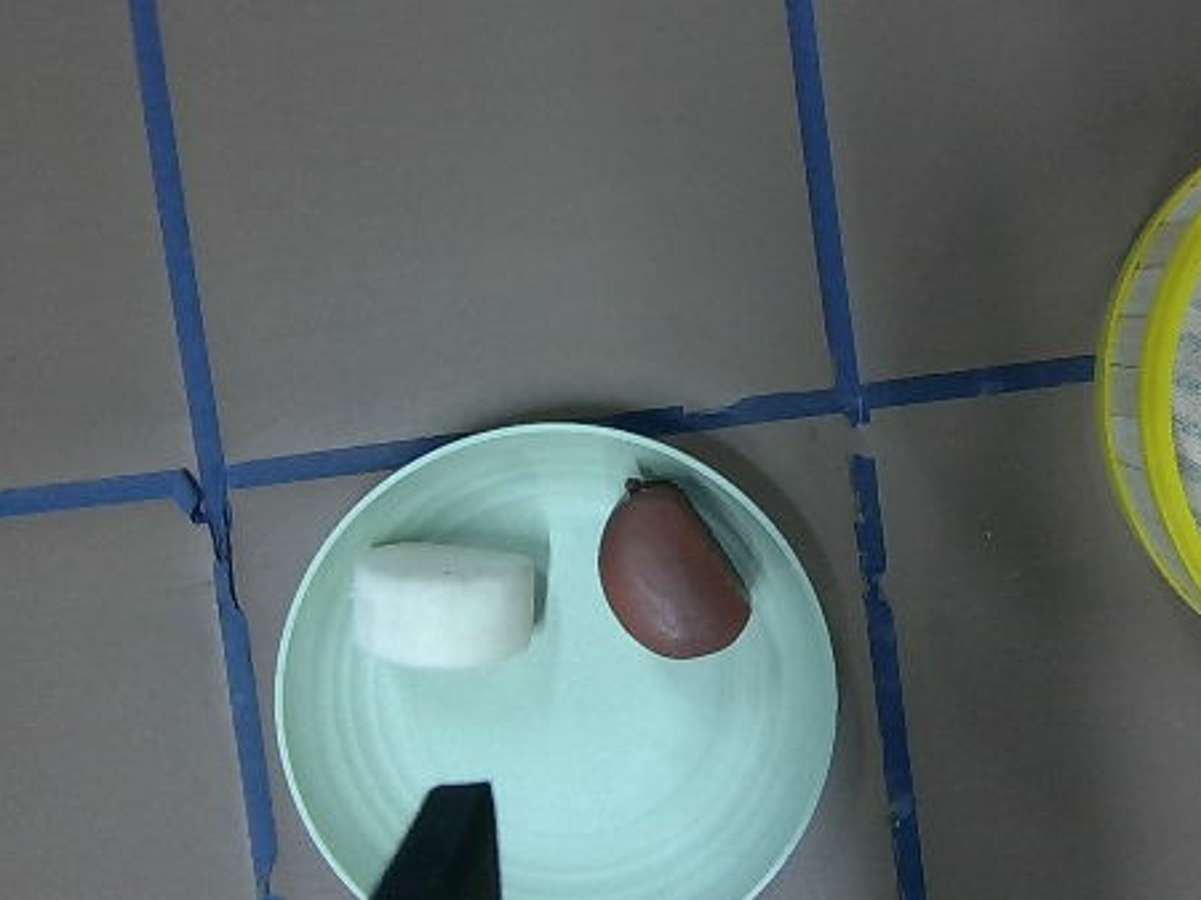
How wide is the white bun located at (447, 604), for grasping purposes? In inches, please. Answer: about 1.7 in
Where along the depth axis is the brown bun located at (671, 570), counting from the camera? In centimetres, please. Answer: about 43.7 cm
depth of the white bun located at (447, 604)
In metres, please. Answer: about 0.456 m
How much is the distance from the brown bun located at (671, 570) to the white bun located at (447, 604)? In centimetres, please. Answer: about 8.7 cm
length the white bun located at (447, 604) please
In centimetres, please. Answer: about 6.5 cm
